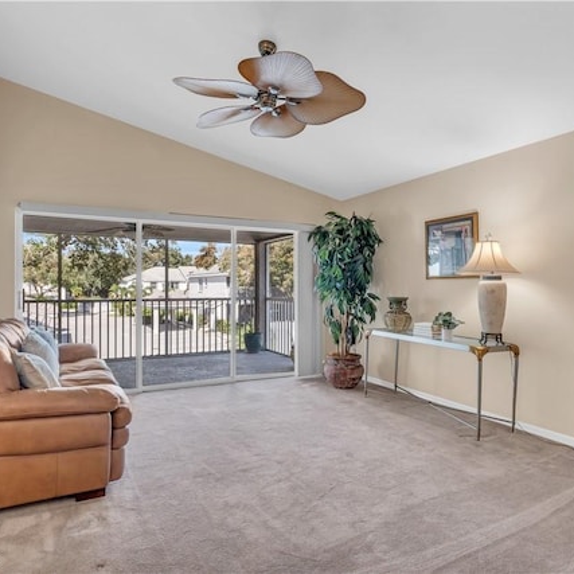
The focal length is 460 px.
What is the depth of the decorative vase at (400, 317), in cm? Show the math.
Edge pixels: (398, 296), (398, 333)
Physical size: about 37.1 cm
Size in pixels = 333 - 296 = 37 px
Depth = focal length * physical size / size in pixels = 460 * 37.1 / 37 = 461.2 cm
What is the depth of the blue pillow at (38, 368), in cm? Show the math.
Edge pixels: (13, 353), (59, 386)
Physical size: about 31.0 cm
Size in pixels = sqrt((59 - 13)^2 + (386 - 353)^2) = 57 px
Depth = focal length * physical size / size in pixels = 460 * 31.0 / 57 = 250.2 cm
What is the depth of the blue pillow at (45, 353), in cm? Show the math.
Edge pixels: (21, 341), (59, 370)
Physical size: about 32.1 cm
Size in pixels = sqrt((59 - 21)^2 + (370 - 341)^2) = 48 px
Depth = focal length * physical size / size in pixels = 460 * 32.1 / 48 = 307.6 cm
